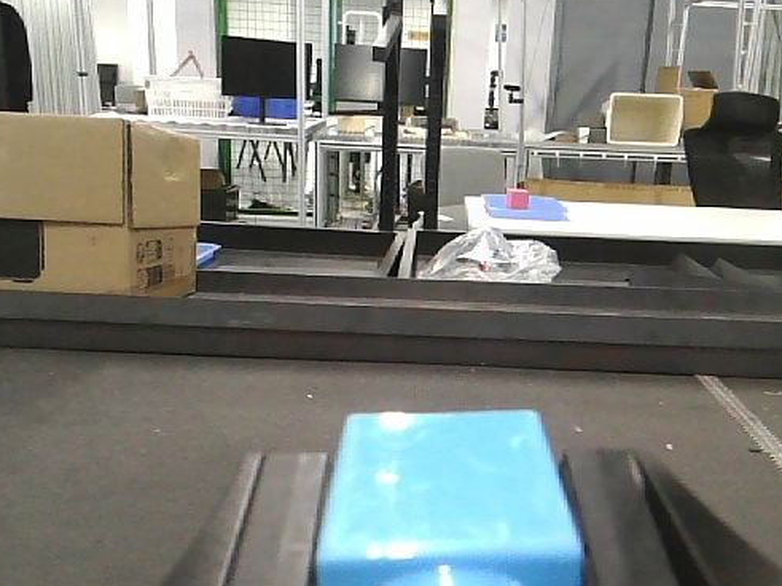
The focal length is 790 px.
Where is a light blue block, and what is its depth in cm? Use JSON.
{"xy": [446, 507], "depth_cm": 8.9}
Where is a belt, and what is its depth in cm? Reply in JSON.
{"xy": [93, 419], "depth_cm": 81.8}
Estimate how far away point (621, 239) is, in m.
1.93
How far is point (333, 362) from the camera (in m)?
1.00
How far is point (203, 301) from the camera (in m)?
0.98
